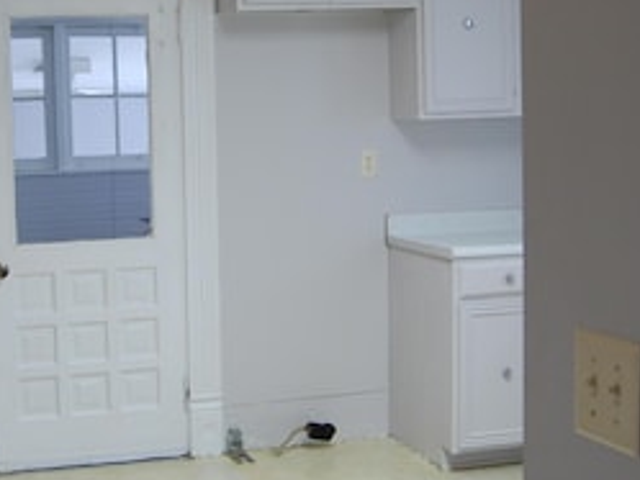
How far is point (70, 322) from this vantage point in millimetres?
5072

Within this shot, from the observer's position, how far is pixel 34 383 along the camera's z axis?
5.03m

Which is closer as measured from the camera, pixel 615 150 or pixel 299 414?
pixel 615 150

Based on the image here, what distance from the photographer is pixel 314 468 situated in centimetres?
513

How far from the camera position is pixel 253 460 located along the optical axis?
5221mm

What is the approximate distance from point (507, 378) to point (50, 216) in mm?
1960

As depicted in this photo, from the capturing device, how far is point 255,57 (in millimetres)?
5240

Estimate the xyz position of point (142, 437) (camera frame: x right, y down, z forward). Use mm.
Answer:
(-752, 837, 5217)

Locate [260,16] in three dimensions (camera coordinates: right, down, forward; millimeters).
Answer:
(-252, -954, 5221)

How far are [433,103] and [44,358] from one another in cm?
194

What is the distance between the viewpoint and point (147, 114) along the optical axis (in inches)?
201

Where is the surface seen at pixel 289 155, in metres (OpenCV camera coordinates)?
(-0.14, -0.37, 5.33)

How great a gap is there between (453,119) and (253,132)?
0.88 m

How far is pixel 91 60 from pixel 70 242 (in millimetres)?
764

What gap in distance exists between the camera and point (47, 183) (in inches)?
197

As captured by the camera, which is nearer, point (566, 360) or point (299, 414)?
point (566, 360)

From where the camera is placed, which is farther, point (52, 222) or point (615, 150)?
point (52, 222)

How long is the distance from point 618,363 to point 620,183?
0.19m

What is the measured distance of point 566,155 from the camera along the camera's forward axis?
1429mm

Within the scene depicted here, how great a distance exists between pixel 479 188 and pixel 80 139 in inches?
71.3

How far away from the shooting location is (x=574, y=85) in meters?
1.40
